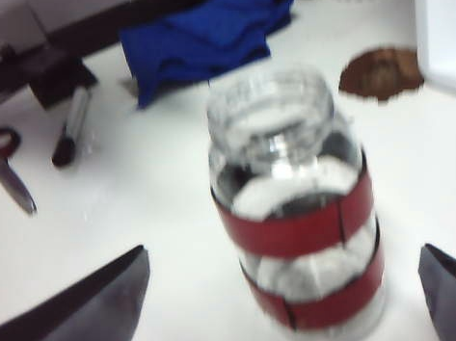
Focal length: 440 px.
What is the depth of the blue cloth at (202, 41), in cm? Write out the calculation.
True size ≈ 19.8 cm
Edge pixels: (130, 69), (288, 10)
Size in the image = √((288 − 130)² + (69 − 10)²) = 169 px
Distance = focal length × true size ÷ size in the image = 440 × 19.8 ÷ 169 = 51.6 cm
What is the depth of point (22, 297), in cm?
28.8
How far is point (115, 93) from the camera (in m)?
0.50
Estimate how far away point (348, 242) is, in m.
0.16
